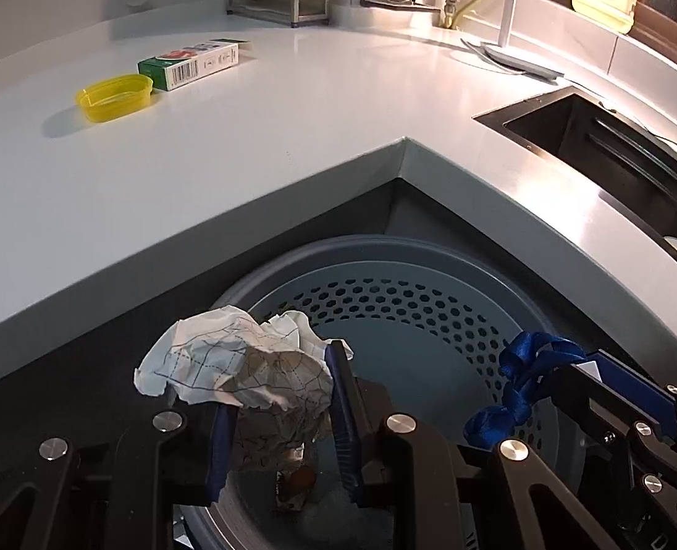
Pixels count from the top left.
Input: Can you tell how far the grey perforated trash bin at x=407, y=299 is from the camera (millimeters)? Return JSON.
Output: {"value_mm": 322}
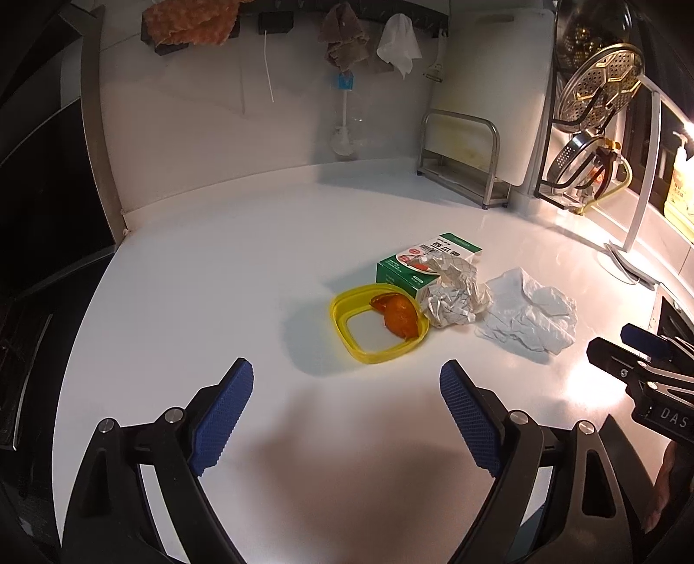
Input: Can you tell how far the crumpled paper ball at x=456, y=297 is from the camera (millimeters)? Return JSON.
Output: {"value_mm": 194}
